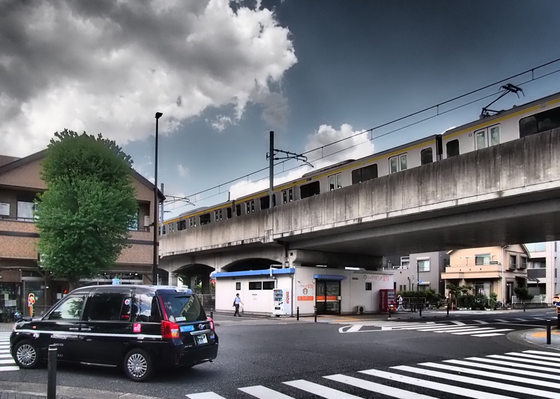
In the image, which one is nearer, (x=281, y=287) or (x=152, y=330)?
(x=152, y=330)

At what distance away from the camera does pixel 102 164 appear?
23.8m

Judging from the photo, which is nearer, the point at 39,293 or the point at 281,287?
the point at 39,293

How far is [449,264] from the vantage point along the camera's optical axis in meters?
62.0

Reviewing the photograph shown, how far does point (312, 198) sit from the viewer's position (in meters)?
27.3

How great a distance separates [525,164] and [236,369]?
1312 centimetres

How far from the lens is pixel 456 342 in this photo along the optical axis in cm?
1639

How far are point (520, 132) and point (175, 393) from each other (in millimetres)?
16597

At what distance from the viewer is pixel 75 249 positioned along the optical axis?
75.9 feet

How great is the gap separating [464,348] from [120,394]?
430 inches

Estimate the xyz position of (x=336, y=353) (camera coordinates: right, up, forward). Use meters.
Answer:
(1.50, -4.09, 12.84)

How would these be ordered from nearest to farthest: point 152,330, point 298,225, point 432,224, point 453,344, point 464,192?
point 152,330
point 453,344
point 464,192
point 432,224
point 298,225

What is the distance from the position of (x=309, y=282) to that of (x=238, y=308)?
4921 mm

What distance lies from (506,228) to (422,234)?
3972mm

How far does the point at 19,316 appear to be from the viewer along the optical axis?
36.0 ft

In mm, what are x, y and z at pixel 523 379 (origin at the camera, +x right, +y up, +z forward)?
(4750, -3518, 9415)

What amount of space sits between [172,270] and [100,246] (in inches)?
915

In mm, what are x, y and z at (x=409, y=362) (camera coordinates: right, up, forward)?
(3032, -3825, 11311)

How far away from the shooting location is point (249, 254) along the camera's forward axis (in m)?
35.0

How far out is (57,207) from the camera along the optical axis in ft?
74.2

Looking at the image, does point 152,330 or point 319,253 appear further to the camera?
point 319,253

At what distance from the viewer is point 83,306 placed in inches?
372

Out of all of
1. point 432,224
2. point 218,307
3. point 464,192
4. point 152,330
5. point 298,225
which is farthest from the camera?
point 218,307
